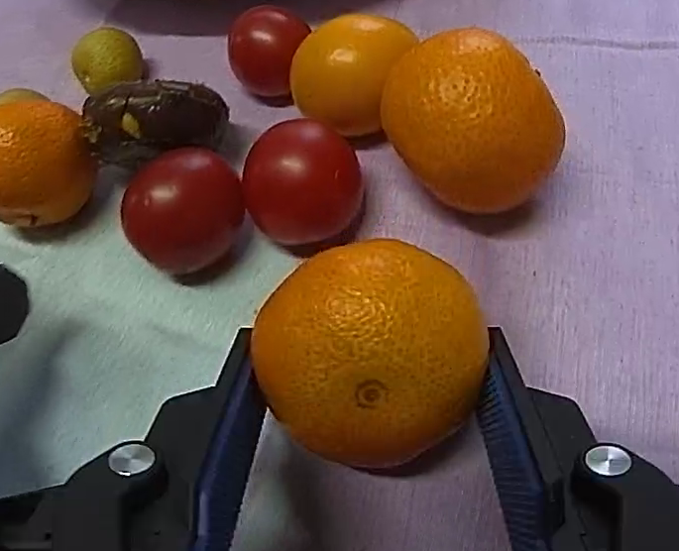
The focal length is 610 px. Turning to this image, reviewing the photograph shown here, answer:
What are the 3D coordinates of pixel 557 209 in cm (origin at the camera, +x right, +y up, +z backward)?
(5.6, 1.6, -15.0)

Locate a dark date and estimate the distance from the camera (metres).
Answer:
(157, 123), 0.147 metres

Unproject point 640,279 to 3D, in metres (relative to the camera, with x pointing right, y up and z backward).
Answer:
(0.072, -0.003, -0.135)

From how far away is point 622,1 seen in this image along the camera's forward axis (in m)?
0.186

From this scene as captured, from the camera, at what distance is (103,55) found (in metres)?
0.187

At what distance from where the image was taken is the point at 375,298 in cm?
10.1

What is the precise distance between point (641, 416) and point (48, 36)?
26.7 cm

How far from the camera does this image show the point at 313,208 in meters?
0.141

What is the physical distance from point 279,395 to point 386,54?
96mm

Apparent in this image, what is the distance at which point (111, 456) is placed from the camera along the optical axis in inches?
3.15

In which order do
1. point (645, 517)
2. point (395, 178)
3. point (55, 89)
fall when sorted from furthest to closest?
1. point (55, 89)
2. point (395, 178)
3. point (645, 517)

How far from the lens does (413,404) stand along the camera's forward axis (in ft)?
0.331

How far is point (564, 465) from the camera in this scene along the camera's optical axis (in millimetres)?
80

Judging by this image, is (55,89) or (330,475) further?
(55,89)

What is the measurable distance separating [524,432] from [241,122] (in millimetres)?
135

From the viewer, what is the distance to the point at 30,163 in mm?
151

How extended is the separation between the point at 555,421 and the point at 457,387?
0.019 meters

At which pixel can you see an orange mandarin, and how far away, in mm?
[369, 354], 99 mm

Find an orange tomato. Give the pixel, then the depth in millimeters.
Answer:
(352, 71), 154 millimeters

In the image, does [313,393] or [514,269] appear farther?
[514,269]
